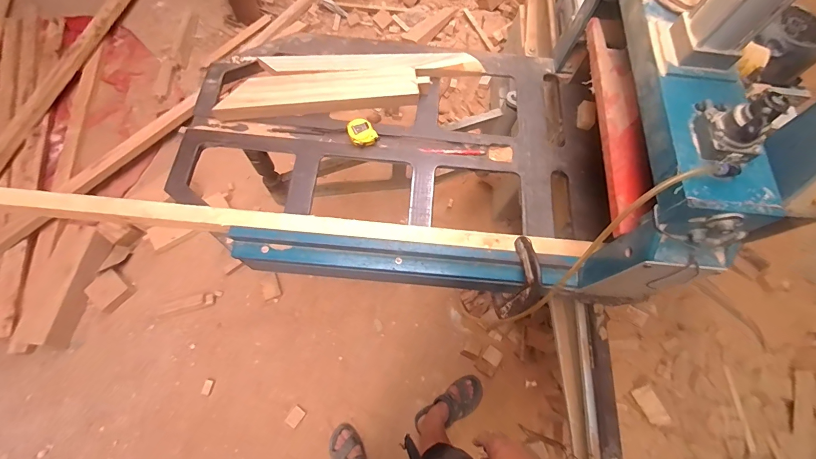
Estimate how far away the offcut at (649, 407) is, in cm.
127.0
